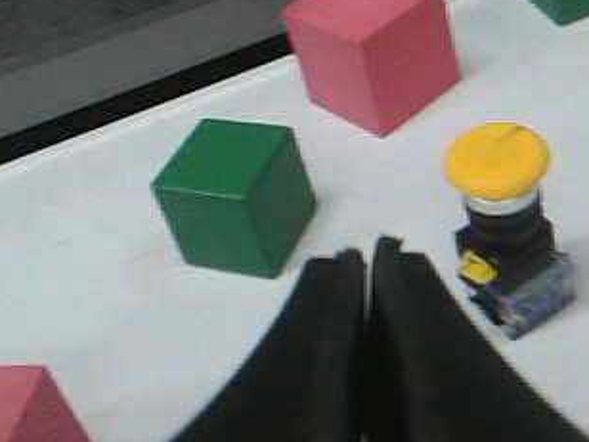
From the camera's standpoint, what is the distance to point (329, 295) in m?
0.110

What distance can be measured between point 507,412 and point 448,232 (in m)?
0.339

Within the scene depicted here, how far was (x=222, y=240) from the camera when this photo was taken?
1.374ft

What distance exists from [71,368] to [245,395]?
1.144 ft

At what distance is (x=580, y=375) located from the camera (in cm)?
34.5

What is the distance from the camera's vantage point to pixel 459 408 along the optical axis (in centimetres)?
8.2

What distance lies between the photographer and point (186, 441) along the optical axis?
0.078 m

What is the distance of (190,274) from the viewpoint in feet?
1.451

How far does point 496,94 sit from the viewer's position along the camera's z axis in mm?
480

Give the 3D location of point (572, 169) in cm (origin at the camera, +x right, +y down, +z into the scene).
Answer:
(12.8, -2.3, 42.4)

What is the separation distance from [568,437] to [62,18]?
18.55 inches

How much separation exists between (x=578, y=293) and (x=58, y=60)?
312mm

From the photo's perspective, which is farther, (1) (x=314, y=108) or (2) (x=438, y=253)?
(1) (x=314, y=108)

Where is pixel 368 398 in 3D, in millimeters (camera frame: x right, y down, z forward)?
(9, 20, 111)

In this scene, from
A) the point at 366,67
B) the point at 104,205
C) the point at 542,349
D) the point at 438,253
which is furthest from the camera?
the point at 104,205

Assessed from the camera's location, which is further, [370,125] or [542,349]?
[370,125]

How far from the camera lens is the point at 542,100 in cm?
46.6

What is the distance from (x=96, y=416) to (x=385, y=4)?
9.01 inches

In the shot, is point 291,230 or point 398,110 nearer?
point 291,230

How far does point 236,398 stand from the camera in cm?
8.6

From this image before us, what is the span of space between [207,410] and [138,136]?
1.521ft

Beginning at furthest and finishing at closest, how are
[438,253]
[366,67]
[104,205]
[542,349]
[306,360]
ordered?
[104,205] → [366,67] → [438,253] → [542,349] → [306,360]

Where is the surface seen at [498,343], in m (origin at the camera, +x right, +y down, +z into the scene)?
(0.079, 0.047, 0.366)
